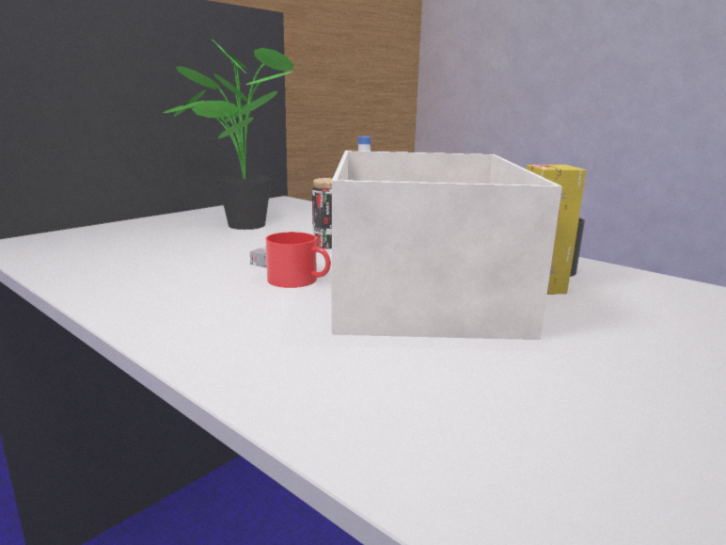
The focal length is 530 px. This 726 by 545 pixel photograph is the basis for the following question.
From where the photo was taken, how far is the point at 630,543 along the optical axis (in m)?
0.41

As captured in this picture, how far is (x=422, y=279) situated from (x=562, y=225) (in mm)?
319

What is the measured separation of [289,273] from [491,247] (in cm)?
37.4

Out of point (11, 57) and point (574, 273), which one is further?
point (11, 57)

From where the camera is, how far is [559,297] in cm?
92.9

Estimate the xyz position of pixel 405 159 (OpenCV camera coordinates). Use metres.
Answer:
(0.086, -0.227, 1.074)

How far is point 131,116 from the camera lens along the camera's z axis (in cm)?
136.0

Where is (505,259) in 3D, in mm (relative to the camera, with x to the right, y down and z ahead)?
(194, -18, 727)

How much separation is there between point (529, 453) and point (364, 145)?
3.032 feet

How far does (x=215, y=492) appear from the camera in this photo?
1.73 metres

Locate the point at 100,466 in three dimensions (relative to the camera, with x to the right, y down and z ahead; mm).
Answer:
(-745, 549, 1512)

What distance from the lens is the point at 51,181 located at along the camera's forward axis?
4.120 feet

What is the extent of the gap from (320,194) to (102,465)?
1033mm

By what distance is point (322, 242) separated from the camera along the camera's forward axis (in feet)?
3.88

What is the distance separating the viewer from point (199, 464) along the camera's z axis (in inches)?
70.18

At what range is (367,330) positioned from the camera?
763 millimetres

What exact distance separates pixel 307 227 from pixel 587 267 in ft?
2.23

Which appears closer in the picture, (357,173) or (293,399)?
(293,399)

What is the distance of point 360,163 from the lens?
1078 millimetres

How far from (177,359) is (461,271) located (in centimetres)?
39.3

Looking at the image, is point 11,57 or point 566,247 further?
point 11,57

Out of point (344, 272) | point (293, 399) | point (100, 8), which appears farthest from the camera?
point (100, 8)

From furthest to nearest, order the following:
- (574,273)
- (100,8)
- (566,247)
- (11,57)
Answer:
(100,8) → (11,57) → (574,273) → (566,247)
